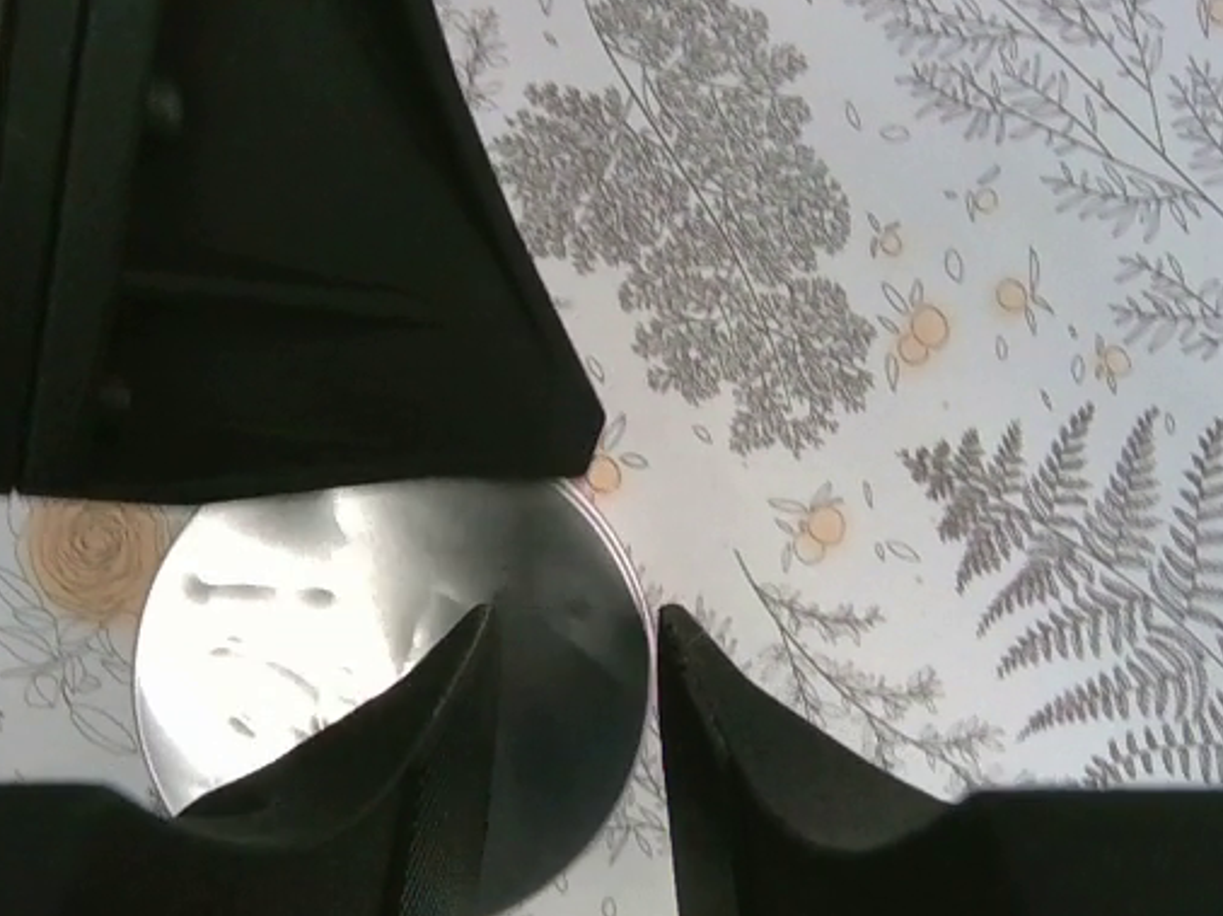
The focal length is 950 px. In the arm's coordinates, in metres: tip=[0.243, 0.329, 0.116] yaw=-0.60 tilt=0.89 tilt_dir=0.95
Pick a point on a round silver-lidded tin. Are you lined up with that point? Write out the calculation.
Round silver-lidded tin: pixel (291, 607)
Spot straight below the gripper: (576, 623)
Gap right in the picture ≈ -0.046 m
Gap up in the picture ≈ 0.003 m
Picture right, in the arm's axes = (cos(yaw), sin(yaw)) = (cos(-0.60), sin(-0.60)) = (0.825, -0.565)
Picture up, in the arm's axes = (-sin(yaw), cos(yaw)) = (0.565, 0.825)
Move = gap right × picture right + gap up × picture up = -0.046 × (0.825, -0.565) + 0.003 × (0.565, 0.825) = (-0.036, 0.028) m
Goal = tip + move = (0.243, 0.329) + (-0.036, 0.028) = (0.207, 0.357) m
Length of the move = √((-0.036)² + 0.028²) = 0.046 m
Lined up (within 0.02 m)? 0.046 ≥ 0.02, so no
